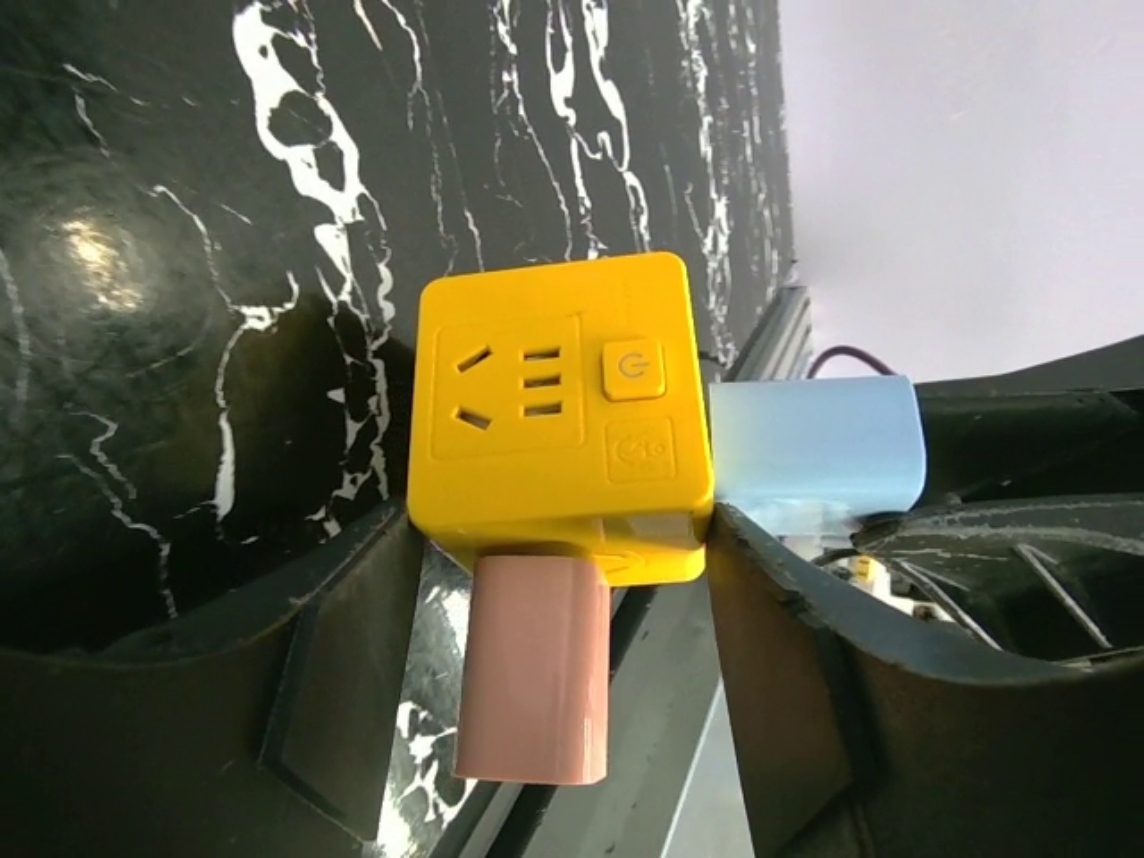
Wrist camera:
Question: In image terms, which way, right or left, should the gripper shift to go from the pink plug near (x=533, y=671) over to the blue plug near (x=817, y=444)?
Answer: right

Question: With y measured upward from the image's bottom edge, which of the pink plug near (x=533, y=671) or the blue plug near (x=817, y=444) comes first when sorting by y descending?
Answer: the blue plug

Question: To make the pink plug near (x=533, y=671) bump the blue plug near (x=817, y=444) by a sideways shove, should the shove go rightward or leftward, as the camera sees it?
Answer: rightward

